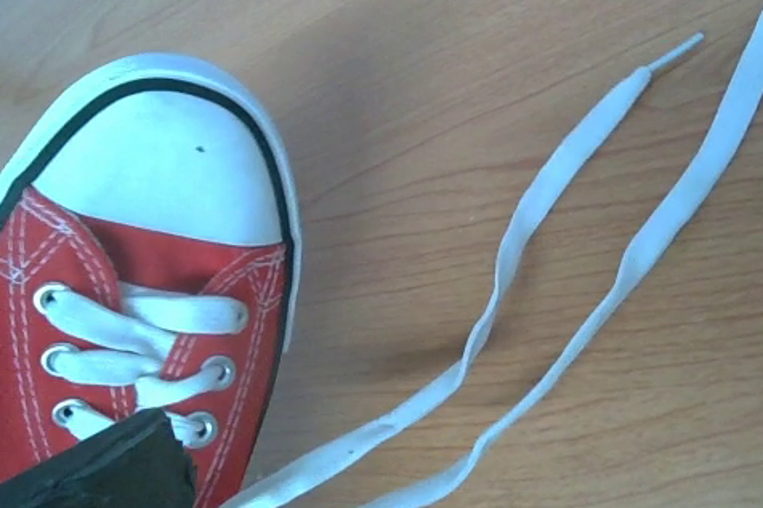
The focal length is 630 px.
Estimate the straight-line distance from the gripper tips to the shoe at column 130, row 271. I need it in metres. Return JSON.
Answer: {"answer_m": 0.122}
